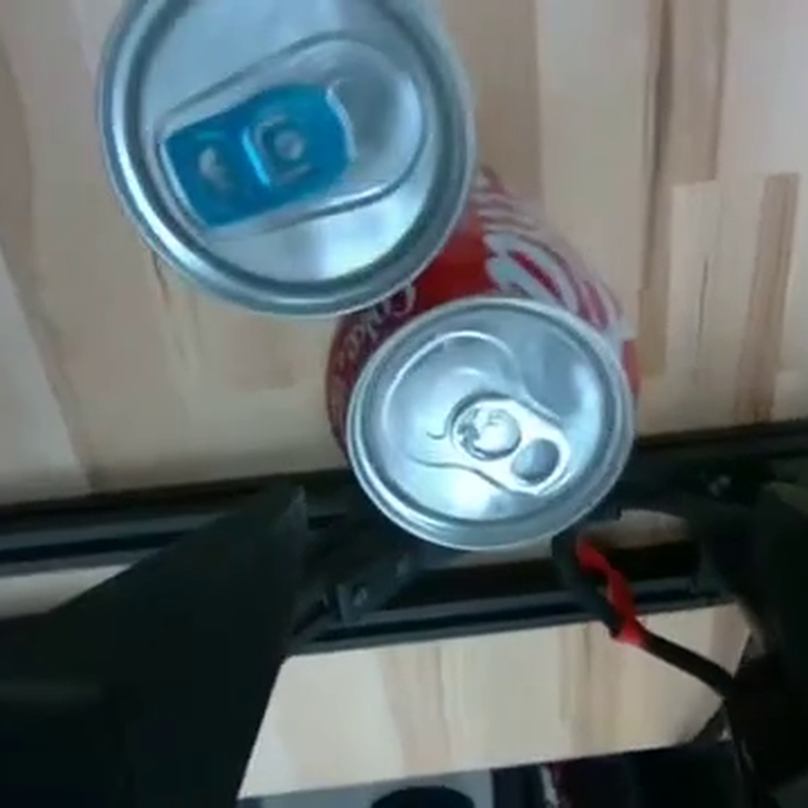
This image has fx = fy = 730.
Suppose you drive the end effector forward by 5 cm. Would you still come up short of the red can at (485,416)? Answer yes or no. No.
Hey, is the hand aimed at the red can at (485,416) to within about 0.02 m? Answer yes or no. Yes.
